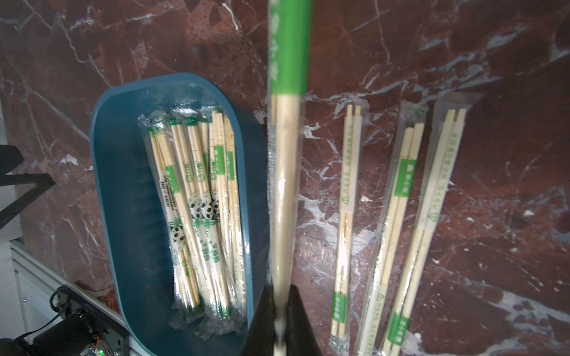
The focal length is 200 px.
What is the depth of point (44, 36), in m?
0.292
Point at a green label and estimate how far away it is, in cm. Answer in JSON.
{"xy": [404, 178], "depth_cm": 14.7}
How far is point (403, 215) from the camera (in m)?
0.156
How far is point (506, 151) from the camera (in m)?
0.130
